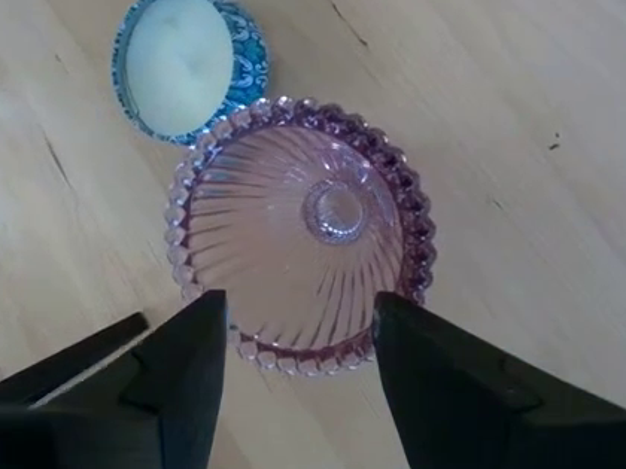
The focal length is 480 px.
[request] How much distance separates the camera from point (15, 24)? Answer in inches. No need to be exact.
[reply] about 10 in
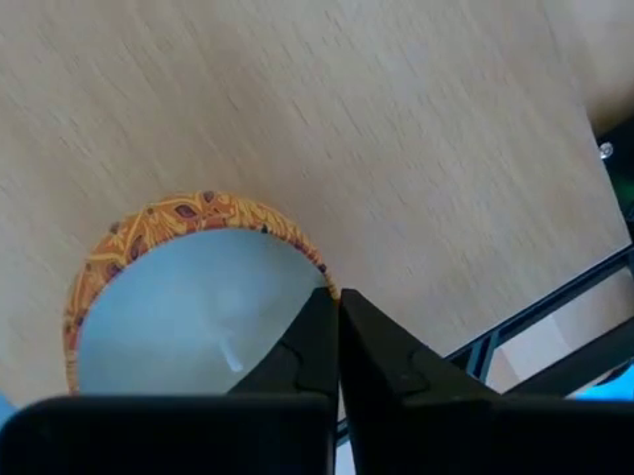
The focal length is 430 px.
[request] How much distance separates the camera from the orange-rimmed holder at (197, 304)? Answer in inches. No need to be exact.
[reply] about 5 in
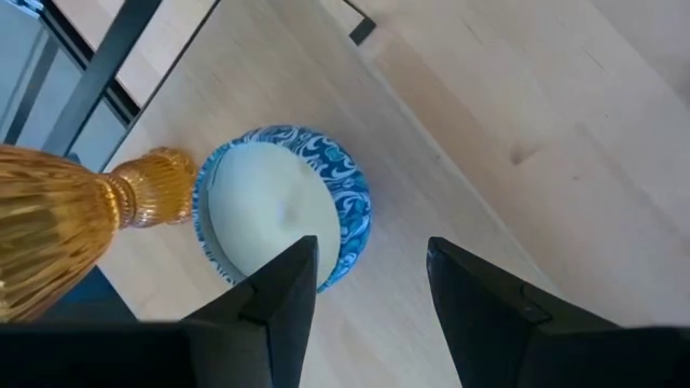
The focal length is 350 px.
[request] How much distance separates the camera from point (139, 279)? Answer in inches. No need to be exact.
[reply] about 8 in
